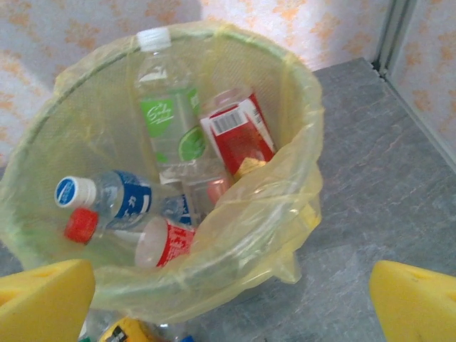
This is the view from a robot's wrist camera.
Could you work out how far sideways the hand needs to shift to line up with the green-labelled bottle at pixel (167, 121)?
Left by 6.7 centimeters

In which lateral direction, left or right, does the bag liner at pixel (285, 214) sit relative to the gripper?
Right

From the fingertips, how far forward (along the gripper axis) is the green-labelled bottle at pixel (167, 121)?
21.8 centimeters

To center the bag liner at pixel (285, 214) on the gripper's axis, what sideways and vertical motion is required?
Right by 3.3 centimeters and down by 2.6 centimeters

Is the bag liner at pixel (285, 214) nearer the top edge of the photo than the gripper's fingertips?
Yes

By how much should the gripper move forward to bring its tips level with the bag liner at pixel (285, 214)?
7.1 centimeters

